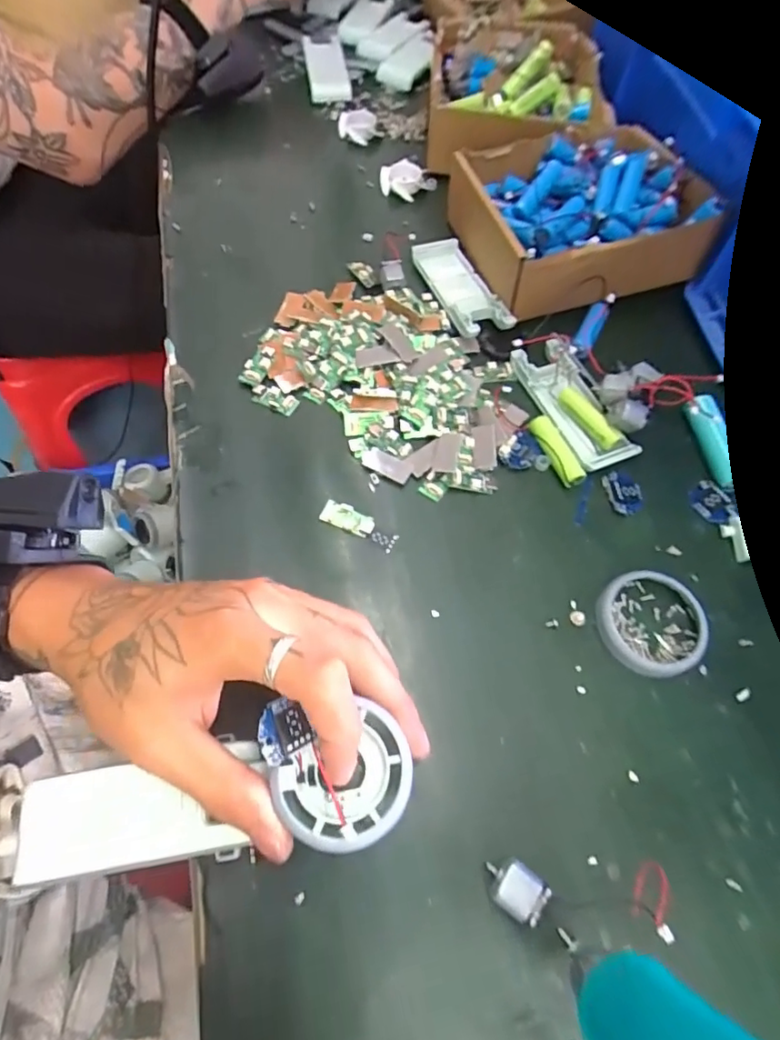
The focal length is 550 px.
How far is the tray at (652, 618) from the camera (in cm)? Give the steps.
Edge pixels: (596, 624), (708, 624)
Real size ≈ 6.3 cm
Apparent size = 708 - 596 = 112 px
Depth = focal length · real size / apparent size = 550 · 6.3 / 112 = 30.9 cm
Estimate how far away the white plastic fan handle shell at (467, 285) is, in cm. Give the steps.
Edge pixels: (435, 241), (501, 330)
Real size ≈ 8.4 cm
Apparent size = √((501 - 435)² + (330 - 241)²) = 111 px
Depth = focal length · real size / apparent size = 550 · 8.4 / 111 = 41.6 cm
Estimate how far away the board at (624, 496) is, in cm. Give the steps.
Edge pixels: (614, 471), (632, 515)
Real size ≈ 3.0 cm
Apparent size = √((632 - 614)² + (515 - 471)²) = 48 px
Depth = focal length · real size / apparent size = 550 · 3.0 / 48 = 34.4 cm
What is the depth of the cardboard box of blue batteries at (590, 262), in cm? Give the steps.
Edge pixels: (456, 238), (713, 191)
Real size ≈ 19.8 cm
Apparent size = √((713 - 456)² + (238 - 191)²) = 261 px
Depth = focal length · real size / apparent size = 550 · 19.8 / 261 = 41.7 cm
